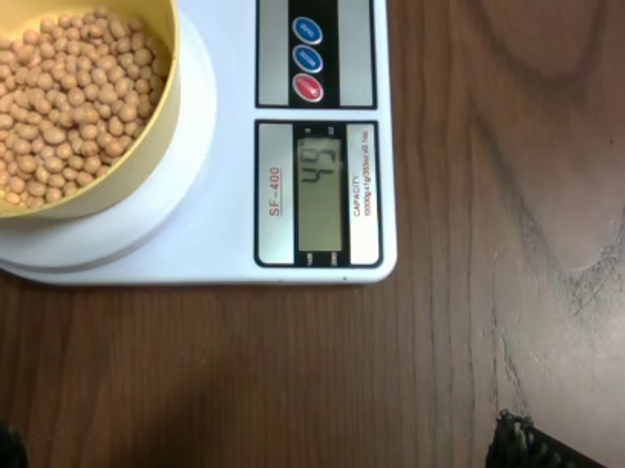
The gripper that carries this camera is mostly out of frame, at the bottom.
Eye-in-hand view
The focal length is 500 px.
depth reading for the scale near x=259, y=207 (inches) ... 8.5
